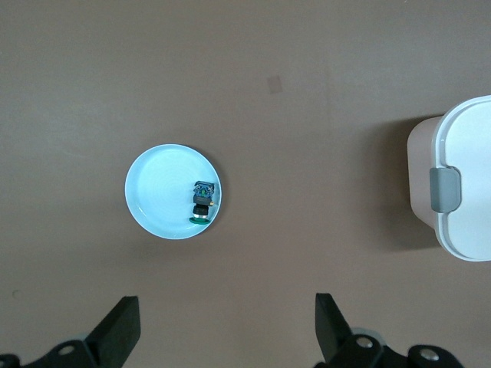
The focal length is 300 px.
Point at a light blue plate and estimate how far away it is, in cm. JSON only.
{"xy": [163, 176], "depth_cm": 57.5}
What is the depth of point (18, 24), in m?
0.535
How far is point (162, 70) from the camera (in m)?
0.541
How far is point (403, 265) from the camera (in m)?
0.592
